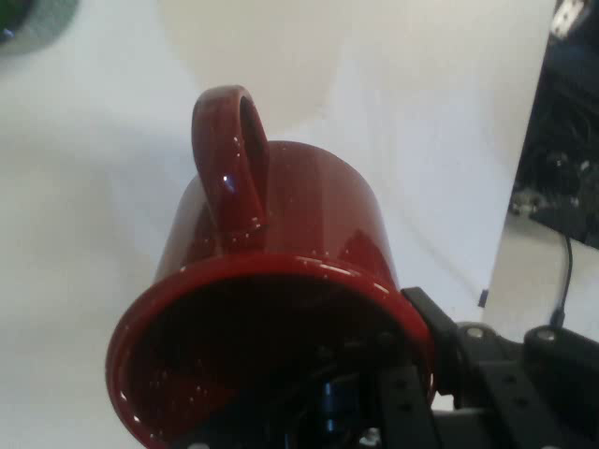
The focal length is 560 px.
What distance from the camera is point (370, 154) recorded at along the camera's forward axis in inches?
14.01

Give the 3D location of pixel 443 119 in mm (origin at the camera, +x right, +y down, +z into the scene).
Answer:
(89, -65, 352)

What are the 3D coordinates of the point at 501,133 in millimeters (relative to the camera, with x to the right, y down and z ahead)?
(126, -57, 357)

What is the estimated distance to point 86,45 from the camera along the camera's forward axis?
1.082ft

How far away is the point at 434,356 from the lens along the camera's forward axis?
15.0 cm

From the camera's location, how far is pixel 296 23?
333 mm

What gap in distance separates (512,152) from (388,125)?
8.1 cm

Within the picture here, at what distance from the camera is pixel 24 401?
38.9cm

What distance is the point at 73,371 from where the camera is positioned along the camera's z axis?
1.263ft

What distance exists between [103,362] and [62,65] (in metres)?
0.194

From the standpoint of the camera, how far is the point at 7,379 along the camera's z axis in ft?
1.259

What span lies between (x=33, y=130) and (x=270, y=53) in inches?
5.85

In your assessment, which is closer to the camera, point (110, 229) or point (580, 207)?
point (110, 229)

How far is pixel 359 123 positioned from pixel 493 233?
0.116m

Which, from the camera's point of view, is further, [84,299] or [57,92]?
[84,299]

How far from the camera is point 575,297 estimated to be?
3.187 feet
